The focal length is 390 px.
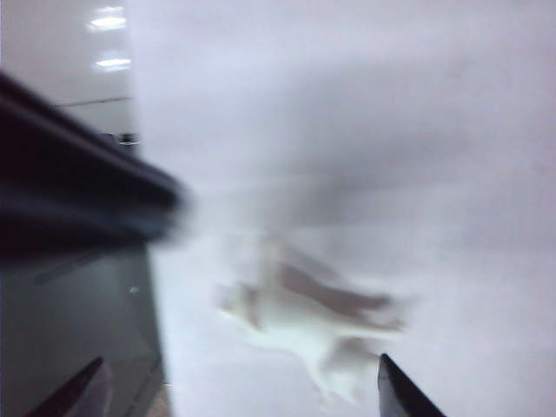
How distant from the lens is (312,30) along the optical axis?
0.419 ft

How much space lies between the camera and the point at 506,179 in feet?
0.418

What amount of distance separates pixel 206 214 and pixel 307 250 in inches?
1.52

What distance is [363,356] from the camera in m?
0.138

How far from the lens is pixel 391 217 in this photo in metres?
0.134

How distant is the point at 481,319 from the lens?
0.135 m

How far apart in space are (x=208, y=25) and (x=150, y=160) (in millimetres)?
50

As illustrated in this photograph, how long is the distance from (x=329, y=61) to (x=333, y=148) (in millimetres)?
28

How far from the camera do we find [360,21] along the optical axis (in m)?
0.126

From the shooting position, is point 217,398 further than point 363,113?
Yes

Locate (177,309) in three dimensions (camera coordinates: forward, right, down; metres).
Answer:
(0.149, -0.040, 0.039)

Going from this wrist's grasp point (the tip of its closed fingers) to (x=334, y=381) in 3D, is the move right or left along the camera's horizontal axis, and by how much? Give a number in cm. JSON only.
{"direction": "right", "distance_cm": 2.7}

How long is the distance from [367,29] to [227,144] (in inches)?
2.31

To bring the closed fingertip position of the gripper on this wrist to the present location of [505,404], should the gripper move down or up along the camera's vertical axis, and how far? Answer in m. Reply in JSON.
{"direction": "down", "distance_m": 0.032}

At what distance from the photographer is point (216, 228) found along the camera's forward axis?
0.466ft

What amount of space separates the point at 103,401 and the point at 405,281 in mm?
97

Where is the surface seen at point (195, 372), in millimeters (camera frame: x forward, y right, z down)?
(152, -34, 63)

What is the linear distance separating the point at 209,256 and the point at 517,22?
125 mm

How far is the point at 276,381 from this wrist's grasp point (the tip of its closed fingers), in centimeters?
6.0

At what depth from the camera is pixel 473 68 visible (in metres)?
0.124

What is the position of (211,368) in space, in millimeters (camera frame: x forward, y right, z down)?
(151, -27, 62)

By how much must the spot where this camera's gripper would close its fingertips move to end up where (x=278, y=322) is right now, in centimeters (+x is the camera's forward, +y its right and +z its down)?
(4.2, 0.7, 0.3)

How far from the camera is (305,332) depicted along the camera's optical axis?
0.436ft

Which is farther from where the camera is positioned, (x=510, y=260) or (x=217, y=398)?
(x=217, y=398)
